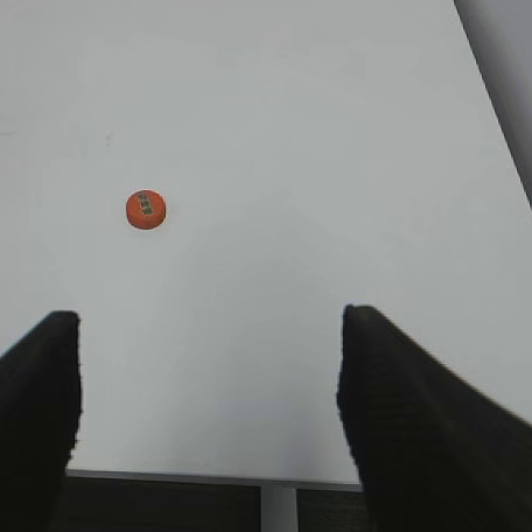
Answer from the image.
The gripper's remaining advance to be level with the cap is 289 millimetres.
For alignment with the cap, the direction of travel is left.
